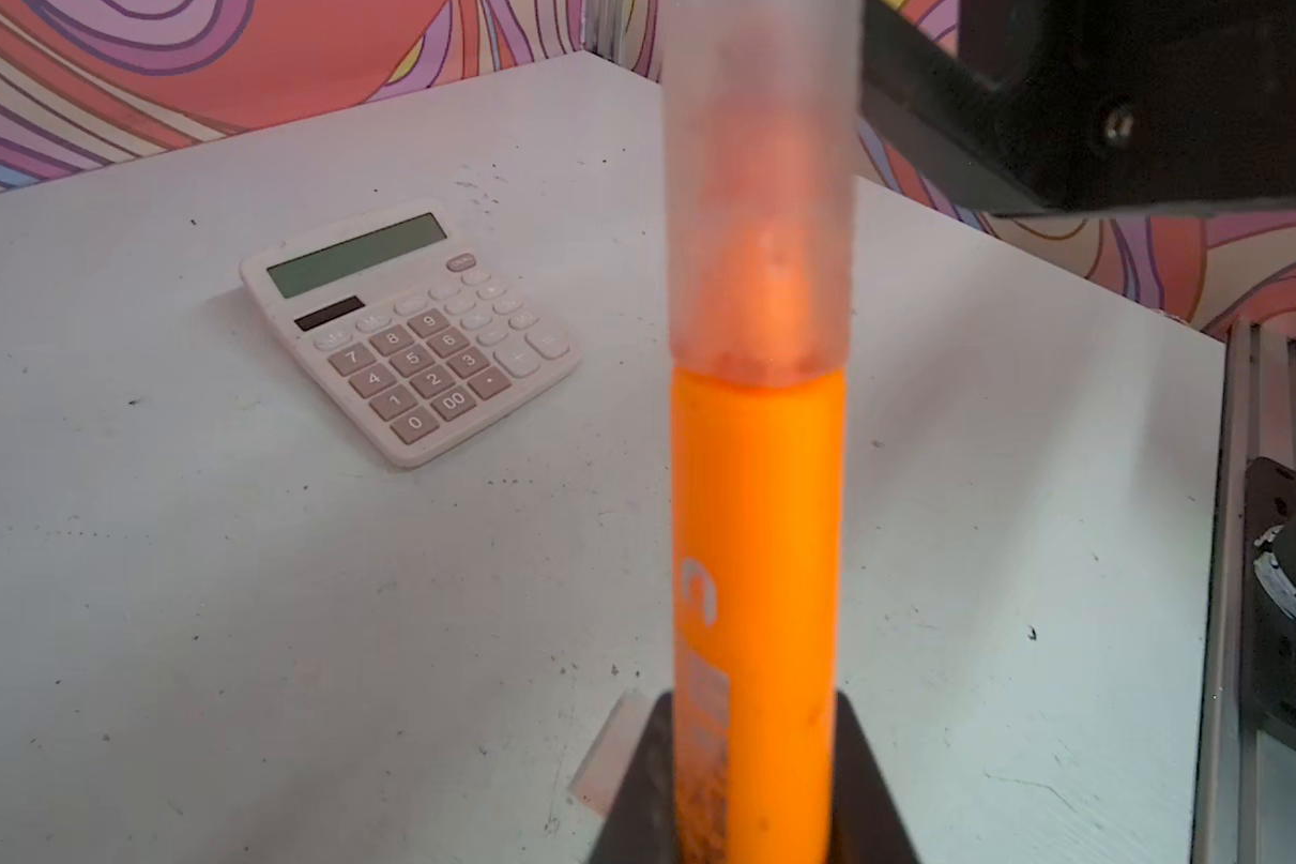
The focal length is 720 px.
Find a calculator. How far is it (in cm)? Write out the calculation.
Pixel: (408, 326)
Opposite edges: (315, 382), (484, 261)
Size in pixels = √((484 − 315)² + (382 − 261)²) = 208 px
Physical size ≈ 11.5 cm
Depth = focal length × physical size ÷ size in pixels = 720 × 11.5 ÷ 208 = 39.8 cm
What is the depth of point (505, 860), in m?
0.237
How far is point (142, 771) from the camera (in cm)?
23.6
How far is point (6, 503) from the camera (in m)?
0.294
